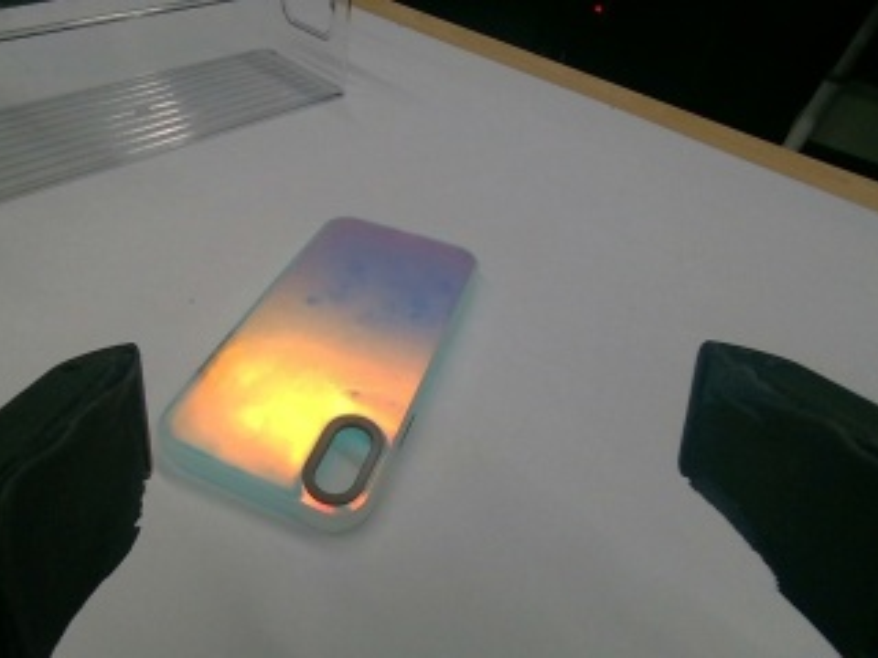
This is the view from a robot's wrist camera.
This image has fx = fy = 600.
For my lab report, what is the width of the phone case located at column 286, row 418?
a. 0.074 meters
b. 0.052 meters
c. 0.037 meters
a. 0.074 meters
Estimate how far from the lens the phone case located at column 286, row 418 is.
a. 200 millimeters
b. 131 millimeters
a. 200 millimeters
